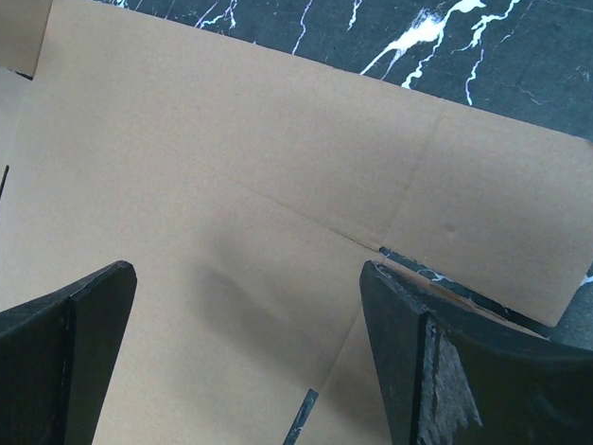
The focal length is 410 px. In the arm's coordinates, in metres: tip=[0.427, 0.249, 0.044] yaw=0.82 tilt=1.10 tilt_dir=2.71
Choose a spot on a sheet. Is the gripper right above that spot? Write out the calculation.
Sheet: at (224, 179)
Going straight down, the gripper lands at: (281, 271)
Gap right in the image ≈ -0.029 m
Gap up in the image ≈ 0.043 m
Image right, in the arm's axes = (cos(yaw), sin(yaw)) = (cos(0.82), sin(0.82)) = (0.682, 0.731)
Image up, in the arm's axes = (-sin(yaw), cos(yaw)) = (-0.731, 0.682)
Move = gap right × image right + gap up × image up = -0.029 × (0.682, 0.731) + 0.043 × (-0.731, 0.682) = (-0.051, 0.008) m
Target = tip + move = (0.427, 0.249) + (-0.051, 0.008) = (0.376, 0.257) m
Length of the move = √((-0.051)² + 0.008²) = 0.052 m
Lined up (within 0.02 m)? 0.052 ≥ 0.02, so no
